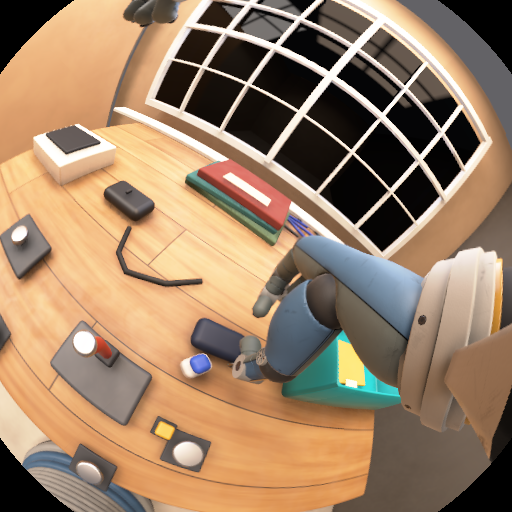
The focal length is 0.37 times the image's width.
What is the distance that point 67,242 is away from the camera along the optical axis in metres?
0.225

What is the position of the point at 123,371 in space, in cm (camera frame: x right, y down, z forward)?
(-16.9, 14.7, 16.8)

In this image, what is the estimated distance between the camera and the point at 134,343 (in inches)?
8.48

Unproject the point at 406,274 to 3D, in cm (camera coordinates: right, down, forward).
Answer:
(7.5, 0.9, 7.3)

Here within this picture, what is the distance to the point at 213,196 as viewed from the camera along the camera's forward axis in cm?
52.5

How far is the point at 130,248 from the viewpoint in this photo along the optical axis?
30.5 centimetres

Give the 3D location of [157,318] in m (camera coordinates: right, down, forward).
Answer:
(-0.156, 0.099, 0.261)

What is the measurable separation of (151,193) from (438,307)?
54.2 cm

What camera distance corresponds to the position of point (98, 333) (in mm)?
190

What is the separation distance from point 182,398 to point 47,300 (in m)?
0.258

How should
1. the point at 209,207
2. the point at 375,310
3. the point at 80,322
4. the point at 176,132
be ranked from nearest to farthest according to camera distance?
the point at 375,310
the point at 80,322
the point at 209,207
the point at 176,132

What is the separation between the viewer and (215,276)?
37.9cm

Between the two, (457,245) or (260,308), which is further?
(457,245)

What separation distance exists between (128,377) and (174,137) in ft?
2.957

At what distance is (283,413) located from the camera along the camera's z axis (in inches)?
9.91

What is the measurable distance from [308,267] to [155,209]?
398 mm

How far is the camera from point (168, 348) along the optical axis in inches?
9.48

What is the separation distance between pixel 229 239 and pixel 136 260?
9.37 inches

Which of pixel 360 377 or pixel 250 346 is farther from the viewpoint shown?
pixel 360 377

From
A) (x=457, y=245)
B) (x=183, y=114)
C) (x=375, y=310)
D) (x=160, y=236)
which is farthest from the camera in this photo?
(x=457, y=245)

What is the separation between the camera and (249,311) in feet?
1.207

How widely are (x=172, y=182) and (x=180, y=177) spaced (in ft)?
0.165

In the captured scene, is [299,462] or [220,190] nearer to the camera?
[299,462]
